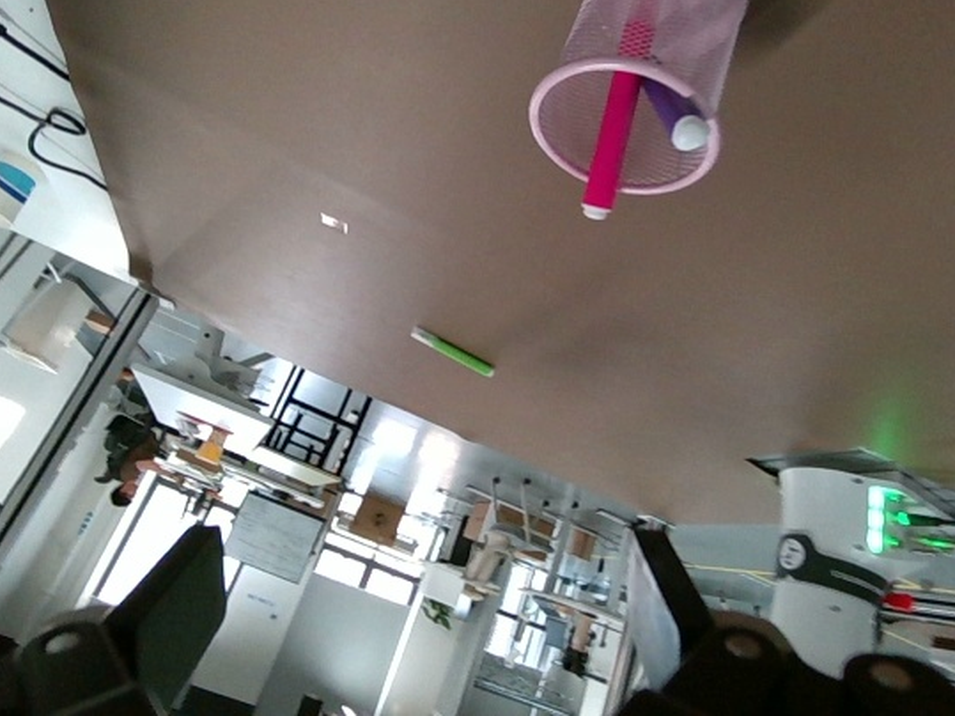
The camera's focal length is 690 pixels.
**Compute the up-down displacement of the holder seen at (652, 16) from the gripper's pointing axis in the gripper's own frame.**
6.7 inches up

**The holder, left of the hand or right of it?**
right

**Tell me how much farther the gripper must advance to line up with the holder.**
6.9 inches

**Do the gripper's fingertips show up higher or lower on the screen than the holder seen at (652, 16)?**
lower

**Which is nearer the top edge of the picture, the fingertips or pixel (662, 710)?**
the fingertips

